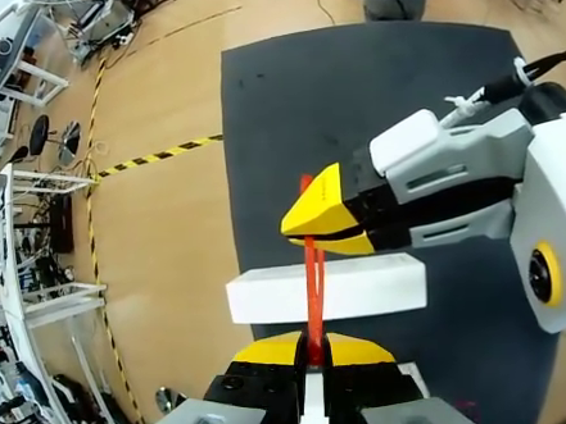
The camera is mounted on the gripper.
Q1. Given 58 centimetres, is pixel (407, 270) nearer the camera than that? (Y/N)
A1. Y

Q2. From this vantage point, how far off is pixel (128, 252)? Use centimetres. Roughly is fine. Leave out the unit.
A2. 149

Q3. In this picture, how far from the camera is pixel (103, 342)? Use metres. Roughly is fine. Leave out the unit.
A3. 1.59

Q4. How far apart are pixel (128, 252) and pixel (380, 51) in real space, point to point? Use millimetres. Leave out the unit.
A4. 1658

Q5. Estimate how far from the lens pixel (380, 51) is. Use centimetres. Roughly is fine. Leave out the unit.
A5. 44

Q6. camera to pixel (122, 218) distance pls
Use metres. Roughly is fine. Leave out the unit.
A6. 1.51

